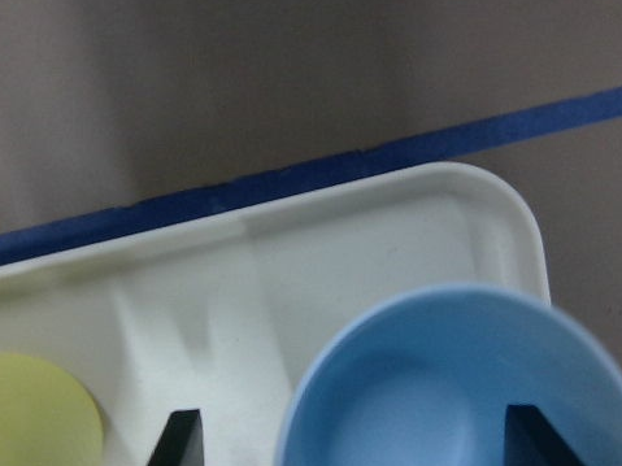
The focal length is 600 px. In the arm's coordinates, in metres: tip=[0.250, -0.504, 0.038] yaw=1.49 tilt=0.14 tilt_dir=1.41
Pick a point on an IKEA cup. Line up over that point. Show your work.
IKEA cup: pixel (459, 419)
Going straight down, the gripper lands at: (329, 380)
Offset right in the picture ≈ 0.040 m
Offset up in the picture ≈ -0.014 m
Picture right, in the arm's axes = (cos(yaw), sin(yaw)) = (cos(1.49), sin(1.49)) = (0.081, 0.997)
Picture up, in the arm's axes = (-sin(yaw), cos(yaw)) = (-0.997, 0.081)
Move = offset right · picture right + offset up · picture up = 0.040 · (0.081, 0.997) + (-0.014) · (-0.997, 0.081) = (0.017, 0.039) m
New position = tip + move = (0.250, -0.504) + (0.017, 0.039) = (0.267, -0.465) m
Distance to move = √(0.017² + 0.039²) = 0.043 m
Lined up to begin with (within 0.02 m)? 0.043 ≥ 0.02, so no
